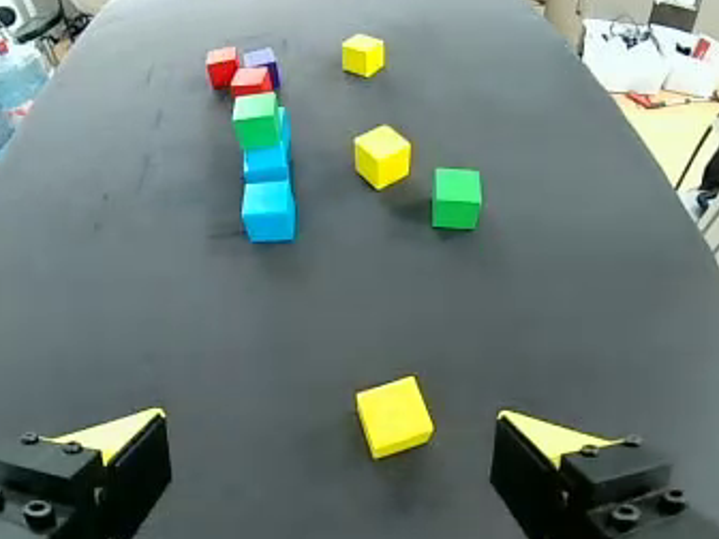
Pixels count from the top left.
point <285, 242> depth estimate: 30.5 cm.
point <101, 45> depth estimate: 51.7 cm.
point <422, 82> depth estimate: 41.0 cm.
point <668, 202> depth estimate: 31.9 cm.
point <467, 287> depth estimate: 28.1 cm.
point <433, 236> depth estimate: 30.5 cm.
